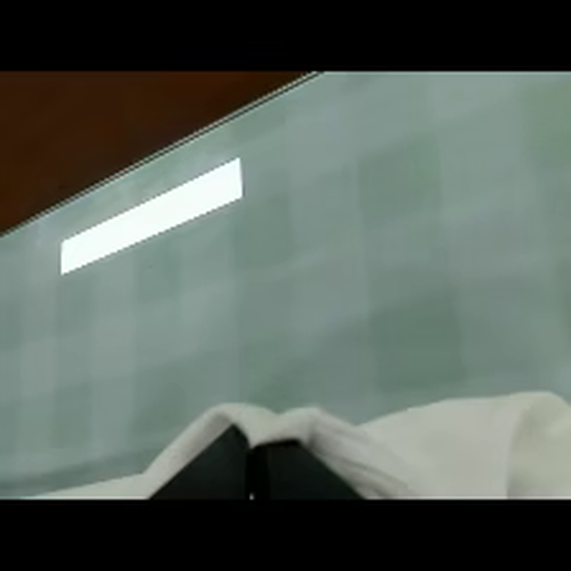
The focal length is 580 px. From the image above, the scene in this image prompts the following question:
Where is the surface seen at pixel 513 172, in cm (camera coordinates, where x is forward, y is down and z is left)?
(24.6, -6.1, -11.1)

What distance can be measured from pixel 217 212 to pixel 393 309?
0.407 ft

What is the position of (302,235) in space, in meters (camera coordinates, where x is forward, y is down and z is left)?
(0.302, -0.042, -0.028)

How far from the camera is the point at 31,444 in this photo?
400 millimetres

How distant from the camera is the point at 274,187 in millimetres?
317

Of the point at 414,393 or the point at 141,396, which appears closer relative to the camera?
the point at 414,393

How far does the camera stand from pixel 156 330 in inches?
13.83

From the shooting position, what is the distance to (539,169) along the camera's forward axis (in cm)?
24.0

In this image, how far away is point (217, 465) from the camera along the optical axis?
0.494 ft

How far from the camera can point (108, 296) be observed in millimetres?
382

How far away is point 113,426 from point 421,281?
0.20m

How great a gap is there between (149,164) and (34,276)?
129mm

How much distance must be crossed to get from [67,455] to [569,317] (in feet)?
0.98

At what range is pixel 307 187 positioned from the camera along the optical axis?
30.5 cm

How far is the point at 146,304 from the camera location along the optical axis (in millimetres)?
360

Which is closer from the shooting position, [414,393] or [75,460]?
[414,393]

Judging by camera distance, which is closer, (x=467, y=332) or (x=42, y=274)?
(x=467, y=332)

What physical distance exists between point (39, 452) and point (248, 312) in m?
0.19

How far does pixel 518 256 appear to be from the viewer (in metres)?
0.24

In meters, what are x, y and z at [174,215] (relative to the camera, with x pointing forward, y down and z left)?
(0.359, -0.063, 0.045)
